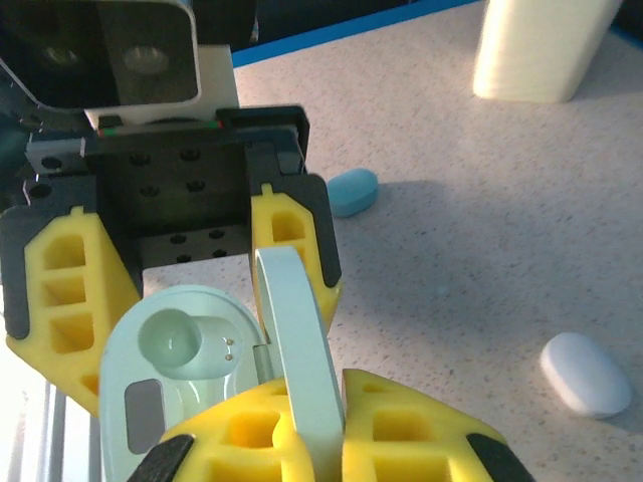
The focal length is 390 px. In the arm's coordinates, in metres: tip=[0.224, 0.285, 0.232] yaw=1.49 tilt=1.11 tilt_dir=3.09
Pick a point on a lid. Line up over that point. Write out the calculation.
Lid: pixel (296, 342)
Spot straight below the gripper: (328, 391)
Error right in the picture ≈ -0.004 m
Error up in the picture ≈ 0.000 m
Picture right, in the arm's axes = (cos(yaw), sin(yaw)) = (cos(1.49), sin(1.49)) = (0.081, 0.997)
Picture up, in the arm's axes = (-sin(yaw), cos(yaw)) = (-0.997, 0.081)
Move = error right × picture right + error up × picture up = -0.004 × (0.081, 0.997) + 0.000 × (-0.997, 0.081) = (0.000, -0.004) m
New position = tip + move = (0.224, 0.285) + (0.000, -0.004) = (0.224, 0.281) m
Length of the move = √(0.000² + (-0.004)²) = 0.004 m
Lined up before moving (within 0.02 m)? 0.004 < 0.02, so yes
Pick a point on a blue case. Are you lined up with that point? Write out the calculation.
Blue case: pixel (352, 192)
Spot straight below the gripper: (328, 391)
Error right in the picture ≈ 0.013 m
Error up in the picture ≈ 0.250 m
Picture right, in the arm's axes = (cos(yaw), sin(yaw)) = (cos(1.49), sin(1.49)) = (0.081, 0.997)
Picture up, in the arm's axes = (-sin(yaw), cos(yaw)) = (-0.997, 0.081)
Move = error right × picture right + error up × picture up = 0.013 × (0.081, 0.997) + 0.250 × (-0.997, 0.081) = (-0.248, 0.033) m
New position = tip + move = (0.224, 0.285) + (-0.248, 0.033) = (-0.024, 0.318) m
Length of the move = √((-0.248)² + 0.033²) = 0.250 m
Lined up (within 0.02 m)? 0.250 ≥ 0.02, so no
